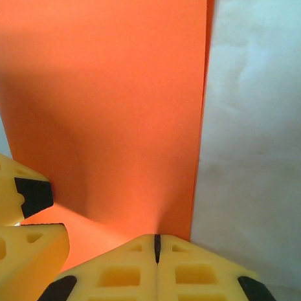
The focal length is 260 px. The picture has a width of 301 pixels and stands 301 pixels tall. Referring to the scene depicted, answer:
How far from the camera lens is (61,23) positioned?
0.320ft

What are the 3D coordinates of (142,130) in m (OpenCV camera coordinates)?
(-0.003, -0.007, 0.087)

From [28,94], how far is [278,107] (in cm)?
10.6

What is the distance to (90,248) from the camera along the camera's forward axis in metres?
0.119

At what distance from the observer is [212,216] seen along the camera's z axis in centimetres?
8.0

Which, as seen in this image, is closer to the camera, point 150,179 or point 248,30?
point 248,30

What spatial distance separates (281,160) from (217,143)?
0.69 inches

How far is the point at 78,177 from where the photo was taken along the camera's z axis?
0.113 m

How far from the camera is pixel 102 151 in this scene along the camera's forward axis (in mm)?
101

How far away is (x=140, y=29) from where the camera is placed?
7.9cm

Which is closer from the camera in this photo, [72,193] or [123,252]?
[123,252]

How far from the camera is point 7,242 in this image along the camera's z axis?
8.2 centimetres

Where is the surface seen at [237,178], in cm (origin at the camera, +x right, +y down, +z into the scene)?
(2.5, 0.8, 7.3)

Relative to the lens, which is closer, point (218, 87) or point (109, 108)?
point (218, 87)

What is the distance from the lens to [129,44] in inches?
3.26

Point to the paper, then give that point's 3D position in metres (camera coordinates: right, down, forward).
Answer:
(99,104), at (-0.019, -0.017, 0.096)

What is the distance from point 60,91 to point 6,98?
43mm
